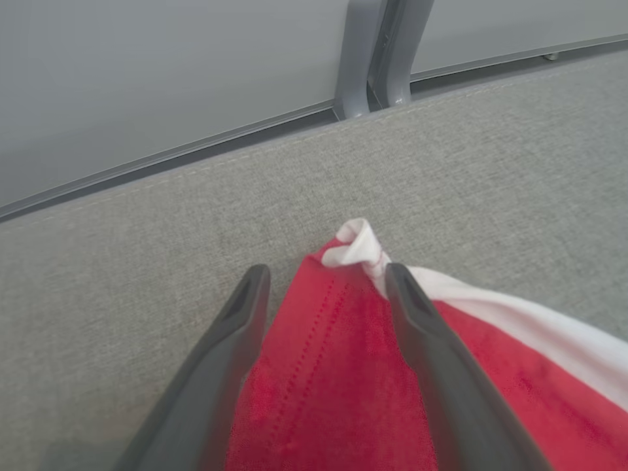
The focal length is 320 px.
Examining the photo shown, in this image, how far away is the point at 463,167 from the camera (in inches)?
5.95

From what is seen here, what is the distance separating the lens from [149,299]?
128 millimetres

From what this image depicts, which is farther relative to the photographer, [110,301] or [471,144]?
[471,144]

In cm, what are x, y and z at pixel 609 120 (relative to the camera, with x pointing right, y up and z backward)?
(16.6, 6.5, -16.5)

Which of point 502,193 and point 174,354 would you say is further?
point 502,193

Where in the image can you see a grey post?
(379, 53)

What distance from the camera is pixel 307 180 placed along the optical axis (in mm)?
148

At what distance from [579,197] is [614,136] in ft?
0.174

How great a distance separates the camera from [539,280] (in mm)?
130

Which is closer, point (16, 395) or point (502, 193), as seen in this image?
point (16, 395)

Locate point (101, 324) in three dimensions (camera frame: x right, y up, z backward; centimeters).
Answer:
(-7.9, -3.3, -12.4)

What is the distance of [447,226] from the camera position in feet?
0.461

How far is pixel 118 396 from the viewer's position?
0.114 m

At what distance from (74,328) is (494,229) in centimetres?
17.4

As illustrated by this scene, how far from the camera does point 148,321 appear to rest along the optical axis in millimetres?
124

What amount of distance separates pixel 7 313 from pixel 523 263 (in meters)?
0.208

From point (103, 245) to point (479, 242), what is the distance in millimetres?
157

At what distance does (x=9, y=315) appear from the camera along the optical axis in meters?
0.125
